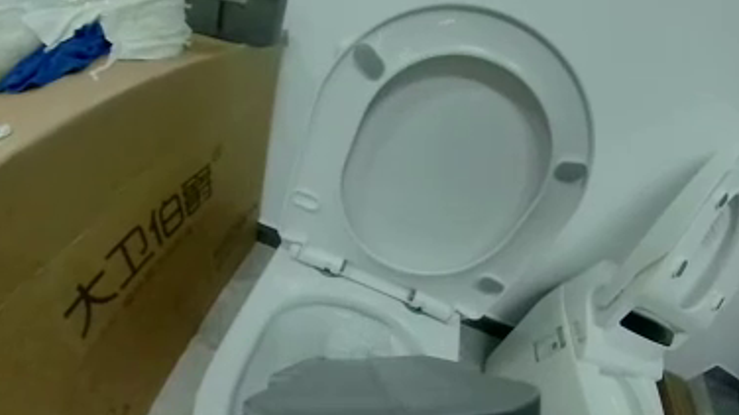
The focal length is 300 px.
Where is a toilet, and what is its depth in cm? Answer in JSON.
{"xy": [443, 166], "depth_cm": 35.7}
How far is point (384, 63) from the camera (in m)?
0.287
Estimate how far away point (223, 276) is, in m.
0.751
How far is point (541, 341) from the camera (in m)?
0.697
